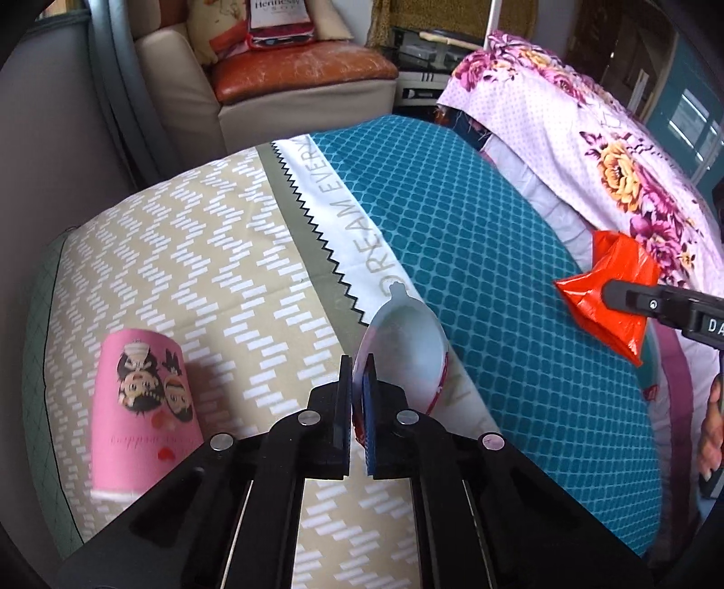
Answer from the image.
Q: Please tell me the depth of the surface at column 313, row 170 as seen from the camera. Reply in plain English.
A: About 9.5 in from the camera.
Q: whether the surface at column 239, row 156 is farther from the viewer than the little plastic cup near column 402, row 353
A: yes
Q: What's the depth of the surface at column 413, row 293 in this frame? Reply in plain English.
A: The camera is 7.3 in from the surface at column 413, row 293.
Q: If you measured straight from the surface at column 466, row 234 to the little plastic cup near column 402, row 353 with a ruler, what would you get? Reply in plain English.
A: roughly 5.5 in
